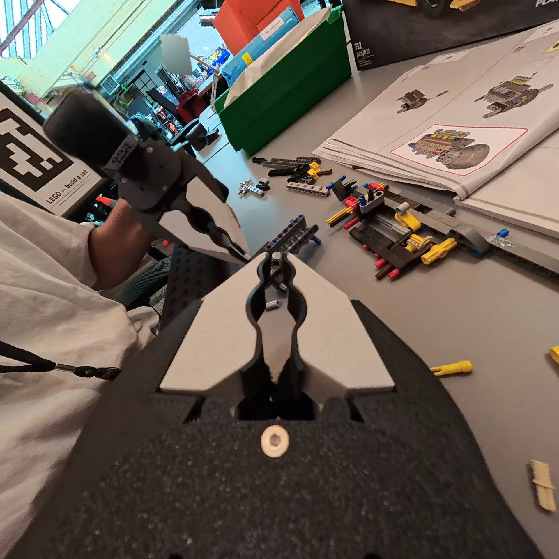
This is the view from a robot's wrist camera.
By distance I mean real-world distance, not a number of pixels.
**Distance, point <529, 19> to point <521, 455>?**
433 millimetres

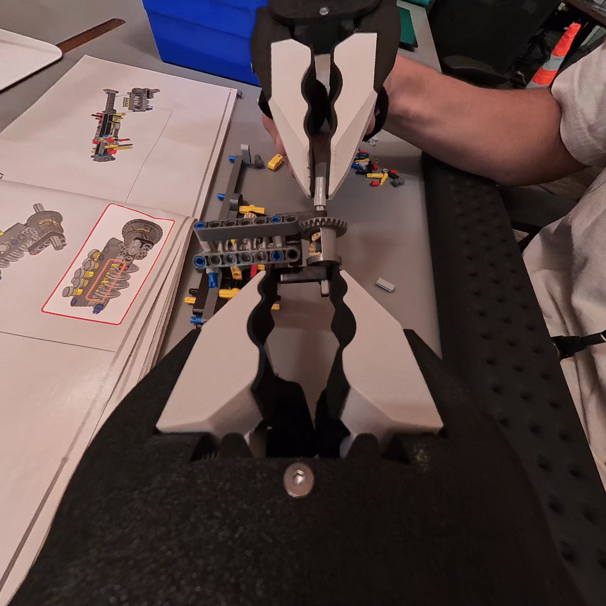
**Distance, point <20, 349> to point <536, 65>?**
5144 millimetres

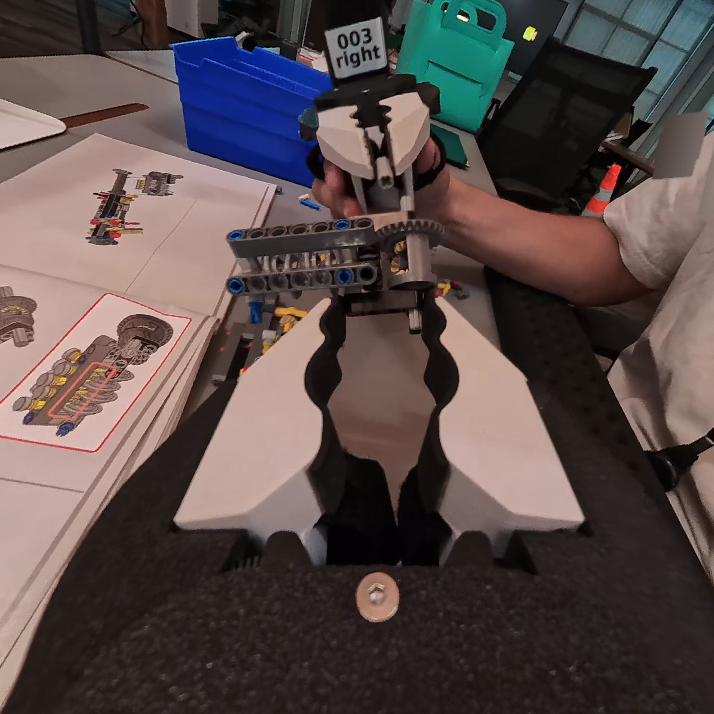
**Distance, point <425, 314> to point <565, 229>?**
329 millimetres

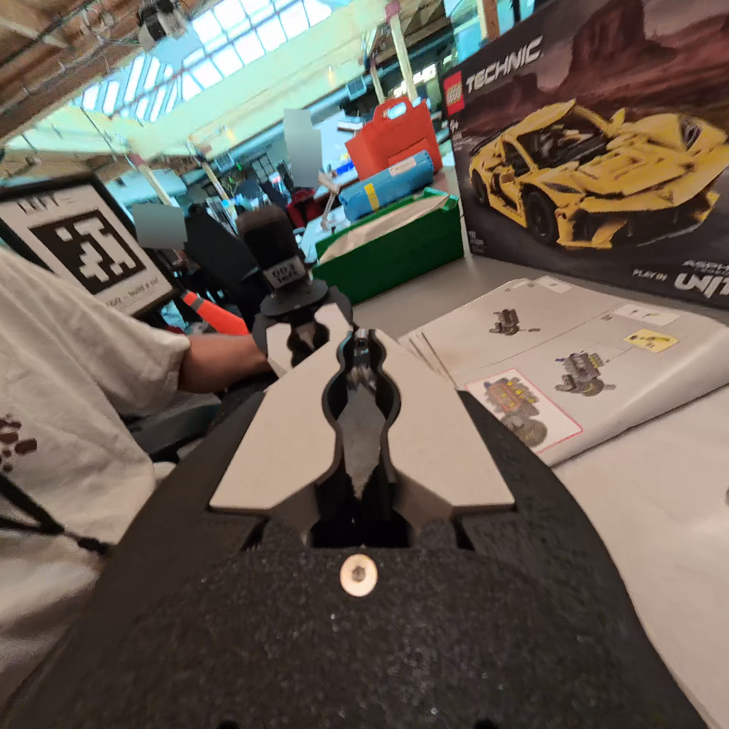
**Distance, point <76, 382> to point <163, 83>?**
7090 millimetres

